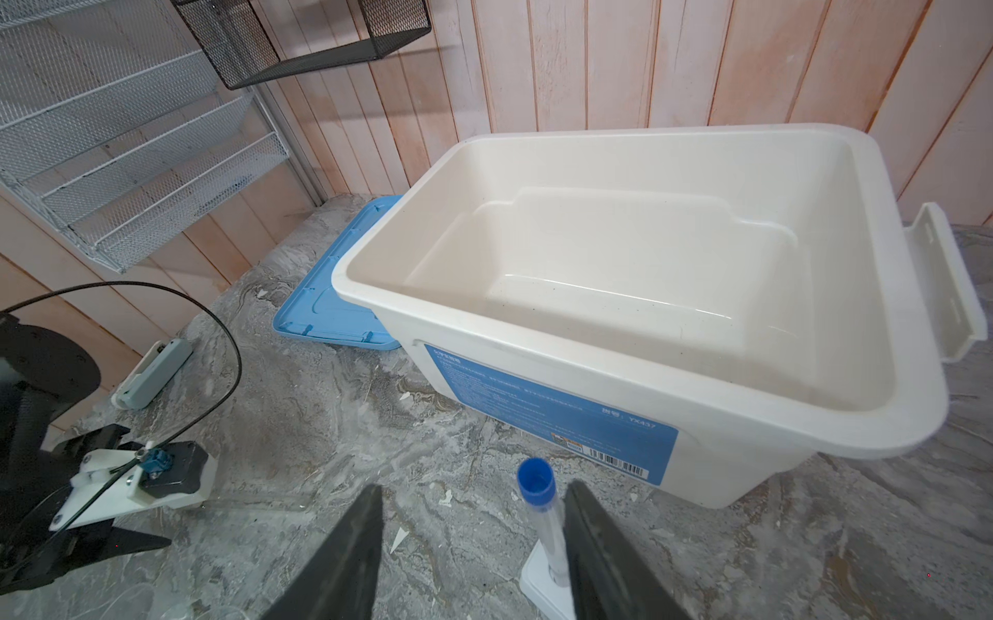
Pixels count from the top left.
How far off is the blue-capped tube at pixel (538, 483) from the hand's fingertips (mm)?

63

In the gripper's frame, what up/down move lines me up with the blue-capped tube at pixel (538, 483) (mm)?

down by 42

